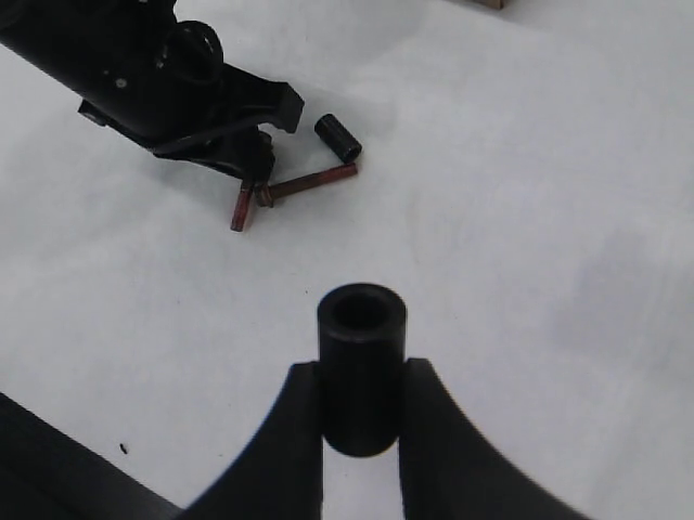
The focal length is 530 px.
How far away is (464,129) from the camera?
14.73 inches

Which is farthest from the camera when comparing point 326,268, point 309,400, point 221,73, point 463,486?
point 326,268

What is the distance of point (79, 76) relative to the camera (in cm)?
24.6

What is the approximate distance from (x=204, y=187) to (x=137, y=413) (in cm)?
16.7

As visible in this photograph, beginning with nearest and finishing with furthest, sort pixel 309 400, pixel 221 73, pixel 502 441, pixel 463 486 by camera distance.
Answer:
pixel 463 486, pixel 309 400, pixel 221 73, pixel 502 441

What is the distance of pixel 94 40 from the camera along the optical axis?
23.6cm

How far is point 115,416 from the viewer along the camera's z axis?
378mm

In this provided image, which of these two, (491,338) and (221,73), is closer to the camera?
(221,73)

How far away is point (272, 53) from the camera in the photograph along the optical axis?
41.8 centimetres

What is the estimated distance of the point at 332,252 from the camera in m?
0.373

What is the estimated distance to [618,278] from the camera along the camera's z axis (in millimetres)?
333

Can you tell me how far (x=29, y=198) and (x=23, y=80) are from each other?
4.30 inches

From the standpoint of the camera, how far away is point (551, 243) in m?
0.346

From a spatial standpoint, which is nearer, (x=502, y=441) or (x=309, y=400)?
(x=309, y=400)

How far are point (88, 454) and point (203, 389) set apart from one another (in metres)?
0.095

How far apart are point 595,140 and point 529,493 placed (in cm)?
32.9

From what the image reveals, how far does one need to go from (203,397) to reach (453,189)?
0.223 meters

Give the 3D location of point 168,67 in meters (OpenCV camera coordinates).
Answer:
(-0.092, -0.085, 0.267)

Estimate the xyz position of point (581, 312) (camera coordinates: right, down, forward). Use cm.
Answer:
(14.1, 4.6, 33.3)

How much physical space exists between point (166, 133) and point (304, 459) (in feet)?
0.828

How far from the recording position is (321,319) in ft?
0.340

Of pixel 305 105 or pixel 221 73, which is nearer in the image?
pixel 221 73

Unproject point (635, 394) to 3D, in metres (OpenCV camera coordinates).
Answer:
(0.166, 0.092, 0.318)
